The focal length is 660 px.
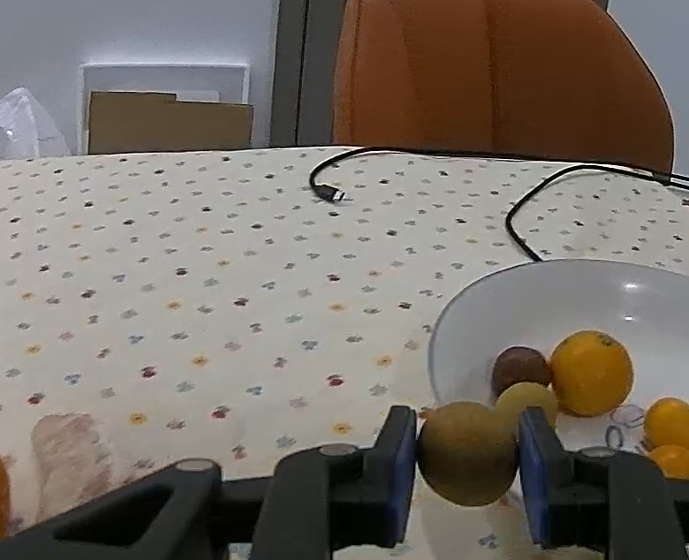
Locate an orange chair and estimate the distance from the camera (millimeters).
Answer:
(503, 70), 743 millimeters

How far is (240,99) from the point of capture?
1697mm

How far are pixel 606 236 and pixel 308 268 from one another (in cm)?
23.0

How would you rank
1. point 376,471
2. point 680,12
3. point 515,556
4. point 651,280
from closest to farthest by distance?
1. point 376,471
2. point 515,556
3. point 651,280
4. point 680,12

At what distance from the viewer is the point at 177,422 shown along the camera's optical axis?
28.0 centimetres

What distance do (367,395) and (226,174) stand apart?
0.274 meters

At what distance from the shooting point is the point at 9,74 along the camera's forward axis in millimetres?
1611

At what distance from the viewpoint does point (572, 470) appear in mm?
105

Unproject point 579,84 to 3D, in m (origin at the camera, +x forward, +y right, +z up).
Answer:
(0.758, 0.286, 0.246)

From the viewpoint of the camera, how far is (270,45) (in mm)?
1656

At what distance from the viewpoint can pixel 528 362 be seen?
27.9cm

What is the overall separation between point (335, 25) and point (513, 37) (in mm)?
1009

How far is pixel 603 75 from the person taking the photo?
755 millimetres

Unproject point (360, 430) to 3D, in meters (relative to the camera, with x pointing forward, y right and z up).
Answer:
(0.282, 0.006, -0.065)

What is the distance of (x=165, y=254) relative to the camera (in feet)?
1.316

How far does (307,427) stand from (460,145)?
510mm

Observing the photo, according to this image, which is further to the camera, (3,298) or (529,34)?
(529,34)

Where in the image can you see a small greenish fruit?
(530, 397)

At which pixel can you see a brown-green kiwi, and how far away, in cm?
(465, 467), 13.1 cm
